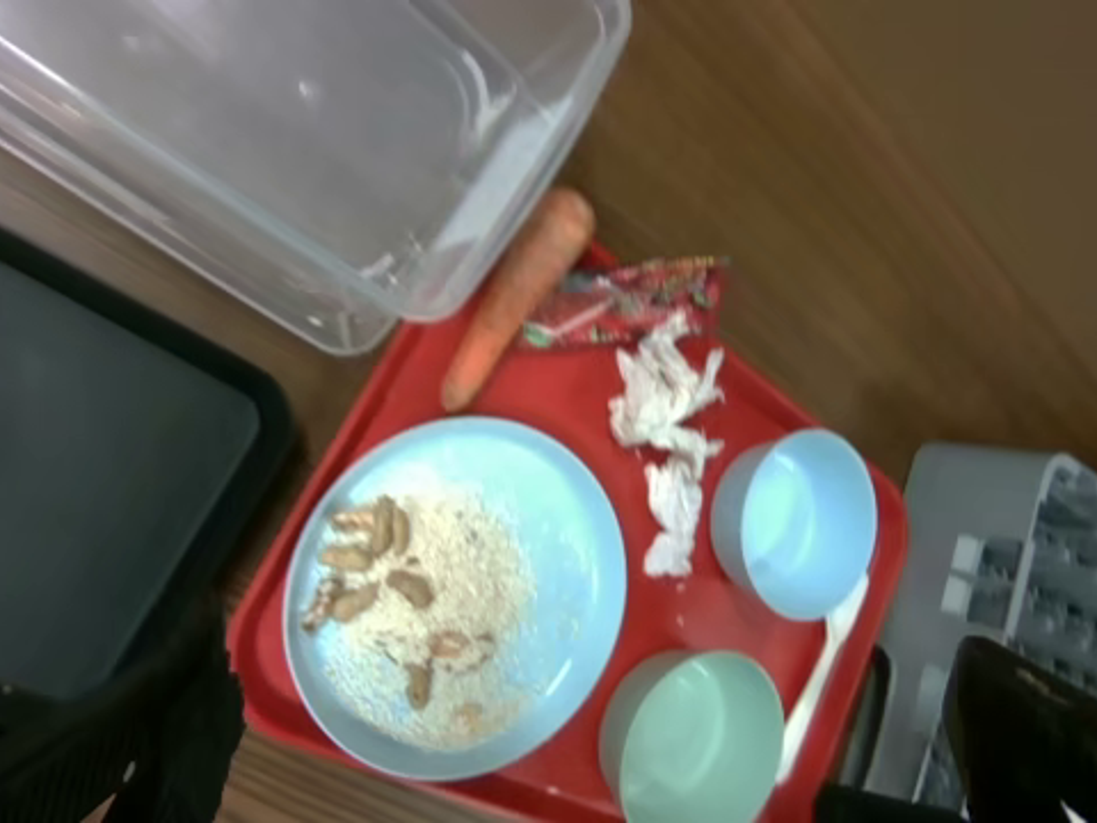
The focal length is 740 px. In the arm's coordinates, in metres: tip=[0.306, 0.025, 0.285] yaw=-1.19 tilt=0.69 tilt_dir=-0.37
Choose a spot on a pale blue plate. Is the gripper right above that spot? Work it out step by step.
Pale blue plate: at (483, 453)
Going straight down, the gripper lands at: (288, 495)
Error right in the image ≈ 0.096 m
Error up in the image ≈ 0.020 m
Image right, in the arm's axes = (cos(yaw), sin(yaw)) = (cos(-1.19), sin(-1.19)) = (0.372, -0.928)
Image up, in the arm's axes = (-sin(yaw), cos(yaw)) = (0.928, 0.372)
Move = error right × image right + error up × image up = 0.096 × (0.372, -0.928) + 0.020 × (0.928, 0.372) = (0.054, -0.082) m
New position = tip + move = (0.306, 0.025) + (0.054, -0.082) = (0.360, -0.057) m
Distance to move = √(0.054² + (-0.082)²) = 0.098 m
Lined up (within 0.02 m)? 0.098 ≥ 0.02, so no
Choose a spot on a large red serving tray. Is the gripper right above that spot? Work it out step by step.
Large red serving tray: at (554, 387)
Going straight down, the gripper lands at: (288, 495)
Error right in the image ≈ 0.142 m
Error up in the image ≈ 0.058 m
Image right, in the arm's axes = (cos(yaw), sin(yaw)) = (cos(-1.19), sin(-1.19)) = (0.372, -0.928)
Image up, in the arm's axes = (-sin(yaw), cos(yaw)) = (0.928, 0.372)
Move = error right × image right + error up × image up = 0.142 × (0.372, -0.928) + 0.058 × (0.928, 0.372) = (0.107, -0.110) m
New position = tip + move = (0.306, 0.025) + (0.107, -0.110) = (0.413, -0.085) m
Distance to move = √(0.107² + (-0.110)²) = 0.153 m
Lined up (within 0.02 m)? 0.153 ≥ 0.02, so no
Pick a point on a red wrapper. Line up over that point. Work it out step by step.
Red wrapper: at (609, 305)
Going straight down, the gripper lands at: (288, 495)
Error right in the image ≈ 0.169 m
Error up in the image ≈ 0.105 m
Image right, in the arm's axes = (cos(yaw), sin(yaw)) = (cos(-1.19), sin(-1.19)) = (0.372, -0.928)
Image up, in the arm's axes = (-sin(yaw), cos(yaw)) = (0.928, 0.372)
Move = error right × image right + error up × image up = 0.169 × (0.372, -0.928) + 0.105 × (0.928, 0.372) = (0.160, -0.118) m
New position = tip + move = (0.306, 0.025) + (0.160, -0.118) = (0.466, -0.093) m
Distance to move = √(0.160² + (-0.118)²) = 0.199 m
Lined up before moving (within 0.02 m)? 0.199 ≥ 0.02, so no
